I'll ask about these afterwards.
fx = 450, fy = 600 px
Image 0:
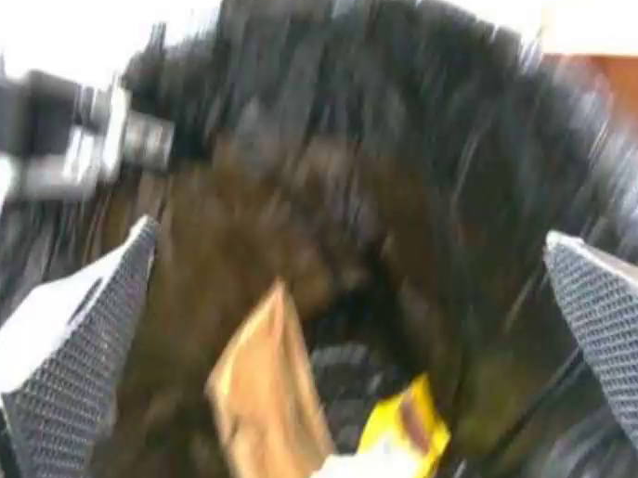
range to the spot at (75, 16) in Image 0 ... 18 inches
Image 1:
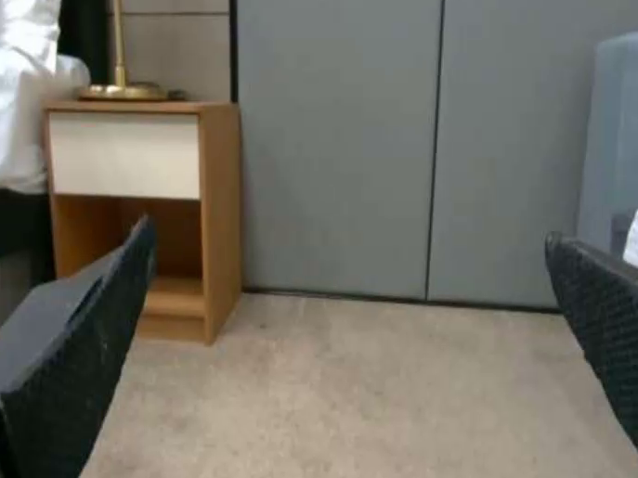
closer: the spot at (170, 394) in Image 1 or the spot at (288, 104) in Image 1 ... the spot at (170, 394) in Image 1
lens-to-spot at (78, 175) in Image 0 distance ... 8 inches
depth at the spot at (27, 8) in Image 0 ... 17 inches
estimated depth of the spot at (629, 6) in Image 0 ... 32 inches
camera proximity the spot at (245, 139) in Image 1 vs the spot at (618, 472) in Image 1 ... the spot at (618, 472) in Image 1
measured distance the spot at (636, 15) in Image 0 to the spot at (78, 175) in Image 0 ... 37 inches
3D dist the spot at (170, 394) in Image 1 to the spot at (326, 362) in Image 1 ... 13 inches
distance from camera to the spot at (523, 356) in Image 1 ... 41 inches
